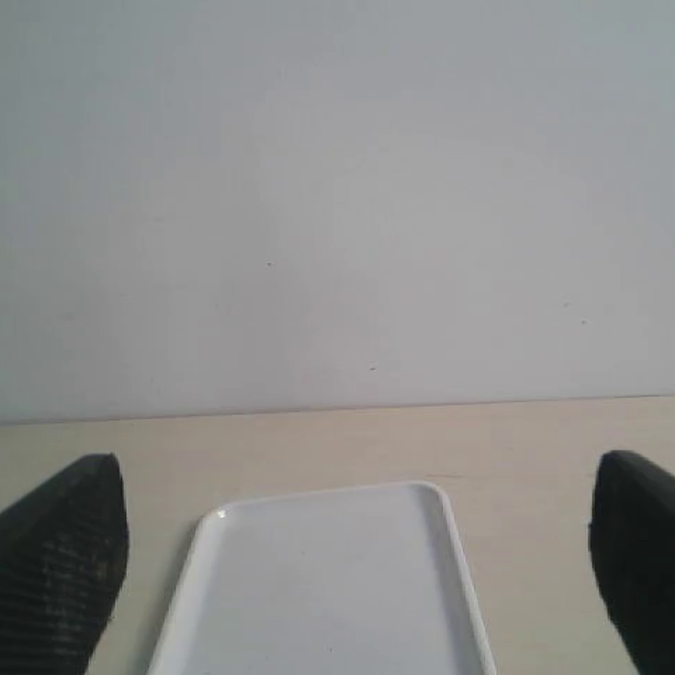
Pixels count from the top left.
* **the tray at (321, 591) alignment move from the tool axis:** 2.0 centimeters to the left and 26.1 centimeters down
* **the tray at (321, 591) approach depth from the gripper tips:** 26.6 centimeters
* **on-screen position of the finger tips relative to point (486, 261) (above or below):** below
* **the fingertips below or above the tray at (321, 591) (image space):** above
